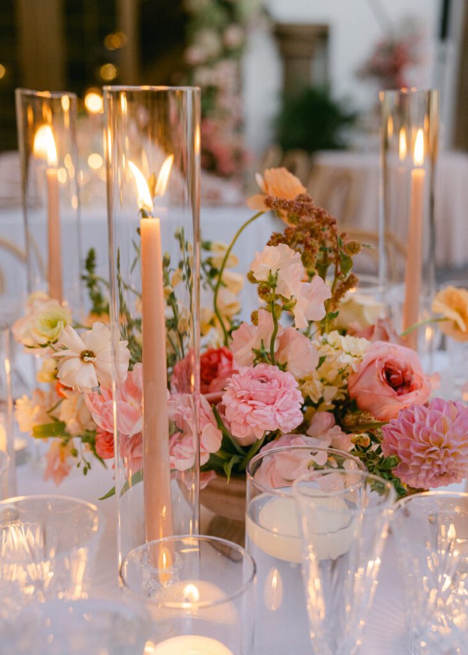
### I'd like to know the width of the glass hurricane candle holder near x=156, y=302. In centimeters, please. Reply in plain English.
The glass hurricane candle holder near x=156, y=302 measures 7.3 cm across.

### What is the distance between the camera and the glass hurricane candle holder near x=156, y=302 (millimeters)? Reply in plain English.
In camera coordinates, the glass hurricane candle holder near x=156, y=302 has a depth of 901 mm.

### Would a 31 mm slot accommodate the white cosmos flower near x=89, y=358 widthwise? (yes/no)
no

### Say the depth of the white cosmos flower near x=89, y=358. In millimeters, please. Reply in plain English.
In camera coordinates, the white cosmos flower near x=89, y=358 has a depth of 990 mm.

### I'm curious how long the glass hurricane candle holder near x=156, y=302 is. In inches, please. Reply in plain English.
The real-world length of the glass hurricane candle holder near x=156, y=302 comes to approximately 15.1 in.

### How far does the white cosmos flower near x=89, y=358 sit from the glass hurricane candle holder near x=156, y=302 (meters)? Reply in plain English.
The distance of the glass hurricane candle holder near x=156, y=302 from the white cosmos flower near x=89, y=358 is about 0.123 m.

